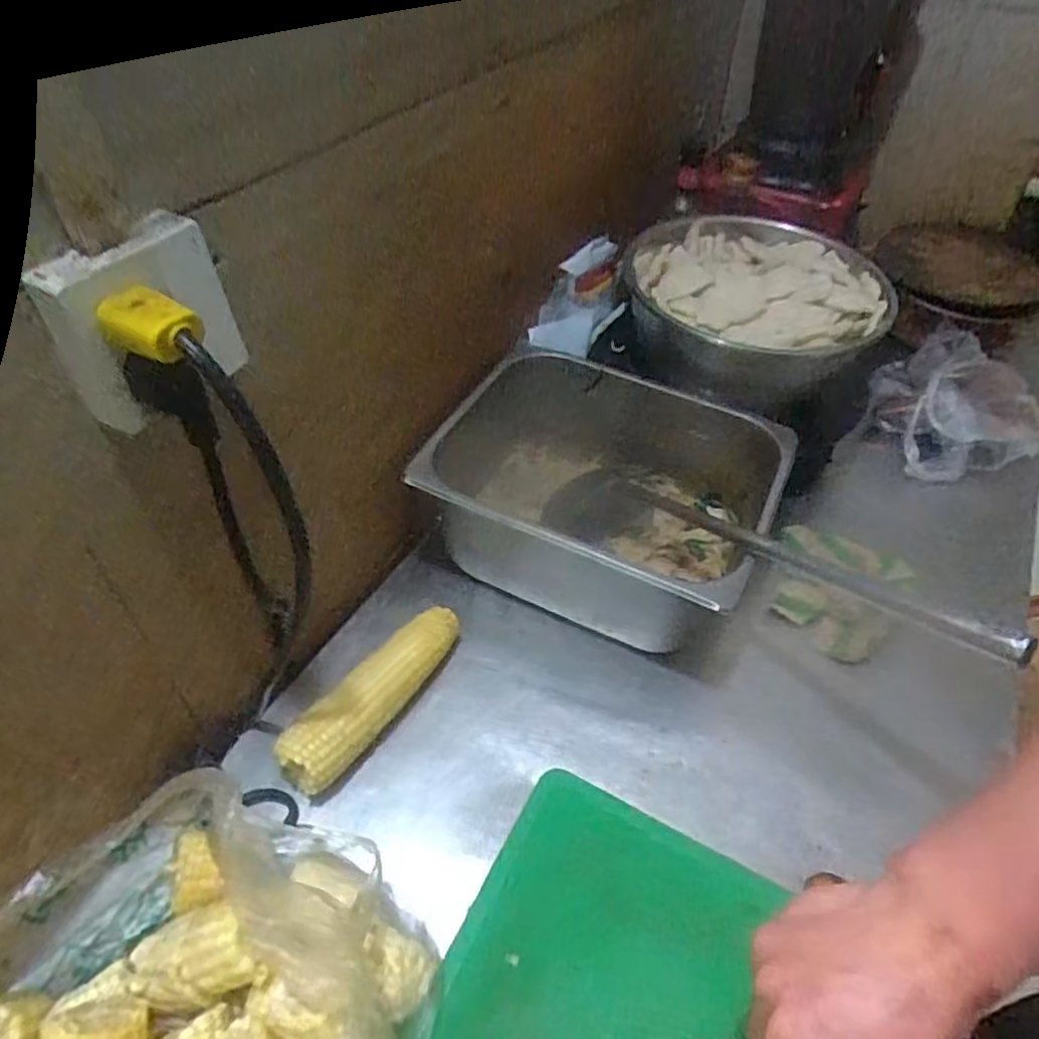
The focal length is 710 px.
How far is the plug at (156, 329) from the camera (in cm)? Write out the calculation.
Edge pixels: (113, 293), (200, 341)
Physical size ≈ 5.1 cm
Size in pixels = sqrt((200 - 113)^2 + (341 - 293)^2) = 99 px
Distance from the camera = focal length * physical size / size in pixels = 710 * 5.1 / 99 = 36.6 cm
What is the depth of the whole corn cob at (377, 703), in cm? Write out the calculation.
Edge pixels: (285, 779), (458, 619)
Physical size ≈ 21.2 cm
Size in pixels = sqrt((458 - 285)^2 + (779 - 619)^2) = 236 px
Distance from the camera = focal length * physical size / size in pixels = 710 * 21.2 / 236 = 63.8 cm
